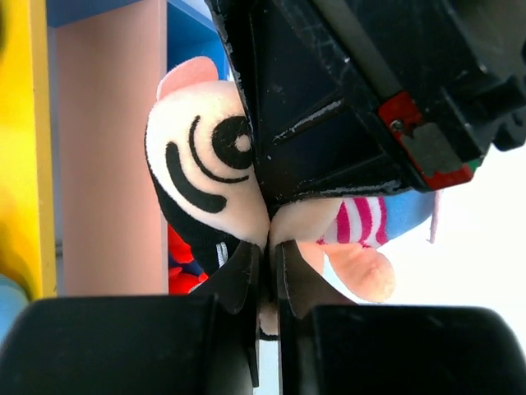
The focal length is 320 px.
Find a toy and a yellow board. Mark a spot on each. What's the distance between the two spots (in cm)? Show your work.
Toy: pixel (198, 131), depth ~ 11.8 cm
Yellow board: pixel (26, 183), depth ~ 26.2 cm
Difference in the image plane ~ 17.4 cm
Depth difference = 26.2 - 11.8 = 14.4 cm
Straight-line distance = sqrt(difference in the image plane**2 + depth difference**2) = sqrt(17.4**2 + 14.4**2) = 22.6 cm
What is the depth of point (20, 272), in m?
0.277
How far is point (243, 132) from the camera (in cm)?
11.7
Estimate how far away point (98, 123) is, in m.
0.418
